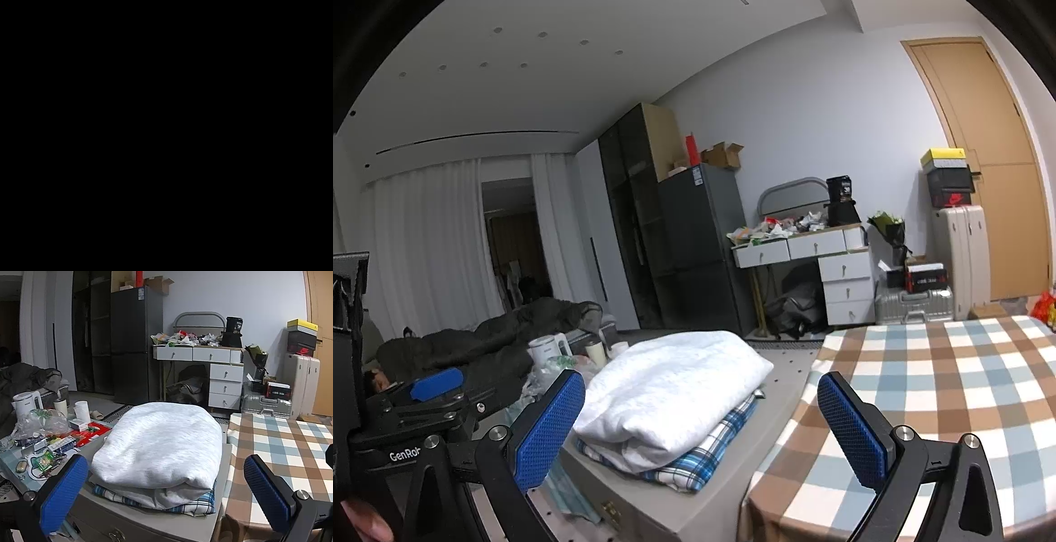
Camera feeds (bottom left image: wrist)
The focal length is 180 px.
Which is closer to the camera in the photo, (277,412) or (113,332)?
(277,412)

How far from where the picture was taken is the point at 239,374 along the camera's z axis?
1500 mm

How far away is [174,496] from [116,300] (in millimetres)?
1993

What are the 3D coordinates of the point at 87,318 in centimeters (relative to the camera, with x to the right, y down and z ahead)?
(-96.9, -107.9, 191.1)

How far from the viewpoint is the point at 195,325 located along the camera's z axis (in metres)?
1.83

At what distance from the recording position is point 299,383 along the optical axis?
4.154 ft

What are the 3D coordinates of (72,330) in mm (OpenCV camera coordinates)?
(-1230, -986, 2019)

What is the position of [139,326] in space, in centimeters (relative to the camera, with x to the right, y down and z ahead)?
(-25.7, -77.1, 165.7)

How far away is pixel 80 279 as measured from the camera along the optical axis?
1.79 metres

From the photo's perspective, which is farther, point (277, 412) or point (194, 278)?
point (194, 278)

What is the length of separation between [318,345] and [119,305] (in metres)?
2.22

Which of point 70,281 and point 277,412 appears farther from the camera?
point 70,281

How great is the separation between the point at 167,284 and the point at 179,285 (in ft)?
0.48

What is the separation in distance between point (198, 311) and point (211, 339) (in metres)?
0.47

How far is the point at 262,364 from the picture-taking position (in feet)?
5.27

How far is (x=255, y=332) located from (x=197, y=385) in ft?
2.84

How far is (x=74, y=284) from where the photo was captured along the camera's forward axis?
1838mm

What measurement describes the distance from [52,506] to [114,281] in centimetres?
226.9

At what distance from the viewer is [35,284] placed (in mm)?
1782

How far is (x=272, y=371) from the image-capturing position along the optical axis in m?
1.72

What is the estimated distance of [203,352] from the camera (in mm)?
1548
